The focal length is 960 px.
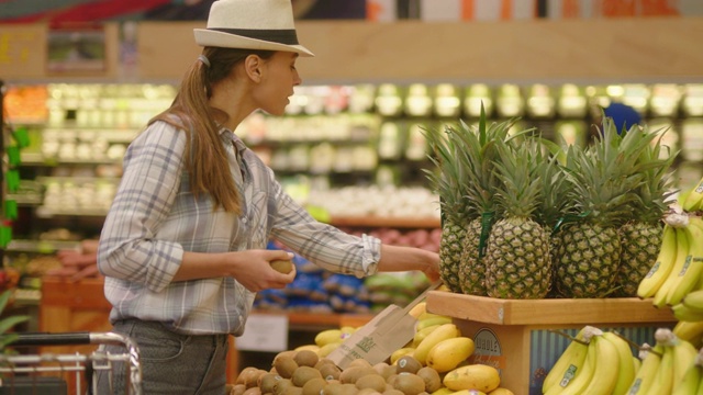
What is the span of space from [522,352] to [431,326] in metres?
0.63

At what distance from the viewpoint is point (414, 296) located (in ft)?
22.1

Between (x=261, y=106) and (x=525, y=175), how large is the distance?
827 millimetres

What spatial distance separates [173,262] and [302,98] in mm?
5980

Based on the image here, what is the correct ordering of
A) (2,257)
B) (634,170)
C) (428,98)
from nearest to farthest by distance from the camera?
(634,170) < (2,257) < (428,98)

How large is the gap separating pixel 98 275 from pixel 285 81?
14.0 feet

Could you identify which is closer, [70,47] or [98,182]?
[70,47]

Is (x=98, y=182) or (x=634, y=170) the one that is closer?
(x=634, y=170)

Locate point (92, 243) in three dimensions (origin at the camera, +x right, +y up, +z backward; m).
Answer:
(-1.96, -0.35, -7.31)

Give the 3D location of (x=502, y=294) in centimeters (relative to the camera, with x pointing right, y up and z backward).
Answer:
(44, -28, -280)

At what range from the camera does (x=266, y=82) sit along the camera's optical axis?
2930mm

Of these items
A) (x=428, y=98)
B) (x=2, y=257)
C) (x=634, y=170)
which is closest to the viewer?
(x=634, y=170)

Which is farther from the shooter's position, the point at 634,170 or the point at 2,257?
the point at 2,257

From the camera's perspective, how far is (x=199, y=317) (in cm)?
272

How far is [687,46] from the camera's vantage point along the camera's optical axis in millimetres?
6641

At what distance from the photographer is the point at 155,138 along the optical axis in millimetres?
2689

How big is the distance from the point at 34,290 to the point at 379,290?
138 inches

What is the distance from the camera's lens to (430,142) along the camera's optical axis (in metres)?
3.28

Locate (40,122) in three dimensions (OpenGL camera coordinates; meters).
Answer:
(-2.91, 0.70, -9.02)

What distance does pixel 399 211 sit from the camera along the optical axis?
7.38 metres

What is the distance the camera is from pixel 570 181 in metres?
3.02

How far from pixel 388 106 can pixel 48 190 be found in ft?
10.7

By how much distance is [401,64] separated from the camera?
695 centimetres
